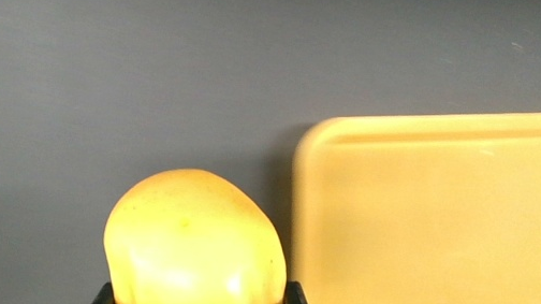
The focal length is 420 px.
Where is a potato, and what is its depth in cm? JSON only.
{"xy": [194, 249], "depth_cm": 12.7}
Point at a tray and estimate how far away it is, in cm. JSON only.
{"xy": [433, 219], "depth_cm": 37.3}
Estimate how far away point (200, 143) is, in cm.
33.2
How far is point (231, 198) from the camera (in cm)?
14.6
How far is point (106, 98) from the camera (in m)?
0.316
